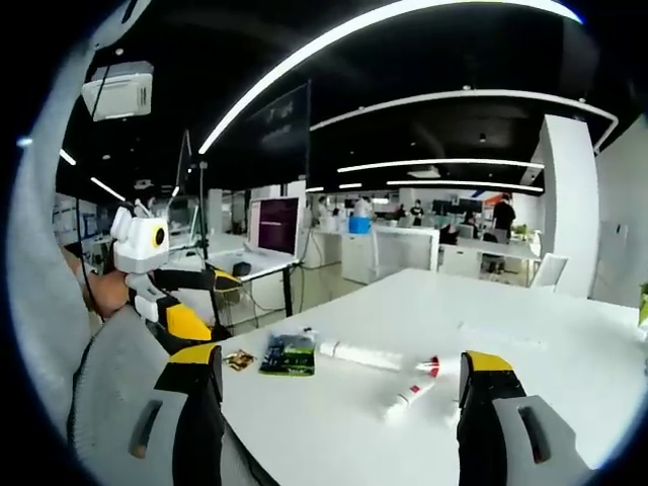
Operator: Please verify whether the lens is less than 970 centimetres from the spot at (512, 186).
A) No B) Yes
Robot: B) Yes
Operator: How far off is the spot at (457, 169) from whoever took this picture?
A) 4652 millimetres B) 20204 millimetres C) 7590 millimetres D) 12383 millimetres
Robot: A) 4652 millimetres
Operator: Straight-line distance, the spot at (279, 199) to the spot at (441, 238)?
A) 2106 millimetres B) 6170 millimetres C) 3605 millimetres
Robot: A) 2106 millimetres
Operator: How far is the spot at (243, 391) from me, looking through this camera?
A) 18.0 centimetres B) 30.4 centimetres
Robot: B) 30.4 centimetres
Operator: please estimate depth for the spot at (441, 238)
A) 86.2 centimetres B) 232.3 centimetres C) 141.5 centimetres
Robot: B) 232.3 centimetres
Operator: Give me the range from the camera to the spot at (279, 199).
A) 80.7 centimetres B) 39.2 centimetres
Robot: A) 80.7 centimetres
